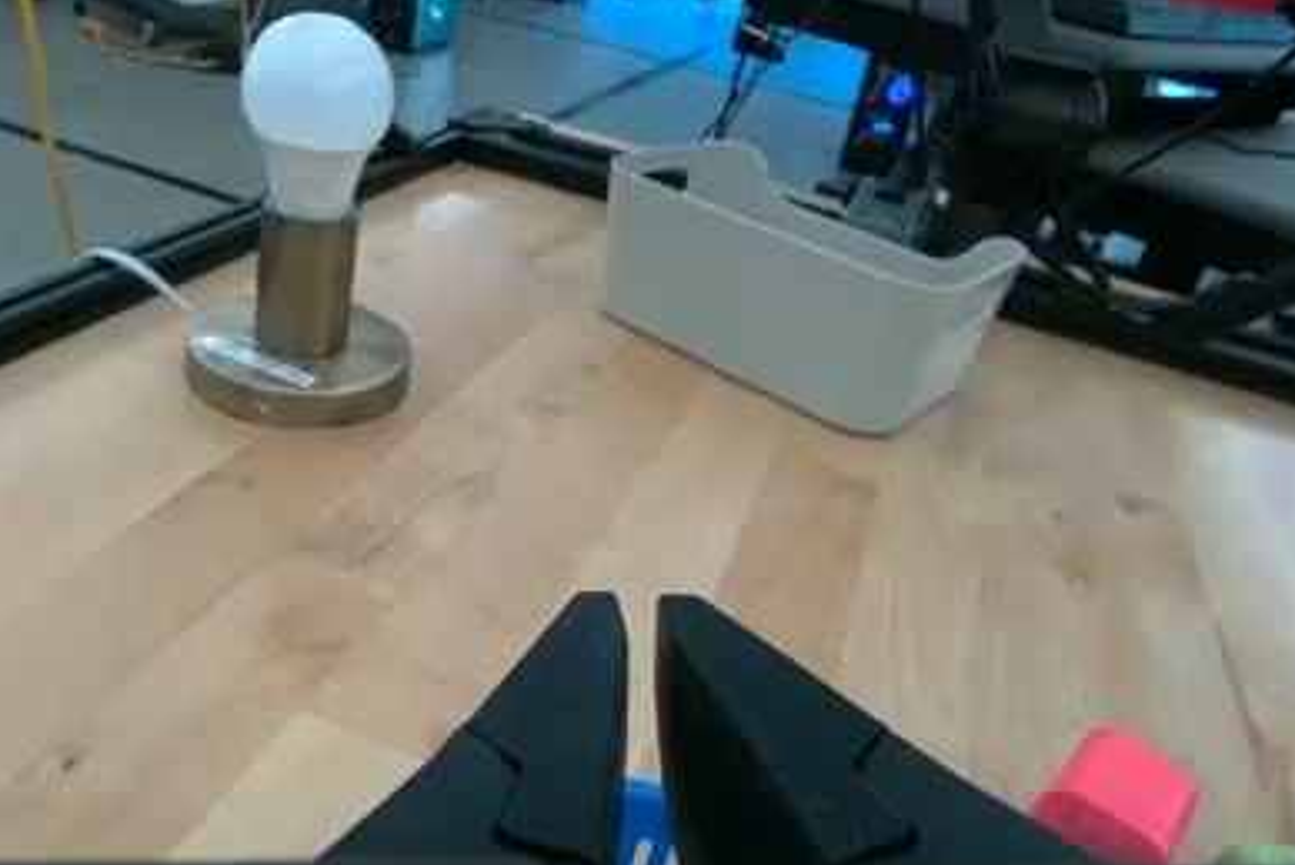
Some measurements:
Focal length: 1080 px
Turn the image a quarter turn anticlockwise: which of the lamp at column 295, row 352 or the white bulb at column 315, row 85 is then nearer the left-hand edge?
The white bulb.

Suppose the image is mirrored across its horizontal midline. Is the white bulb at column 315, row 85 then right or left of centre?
Left.

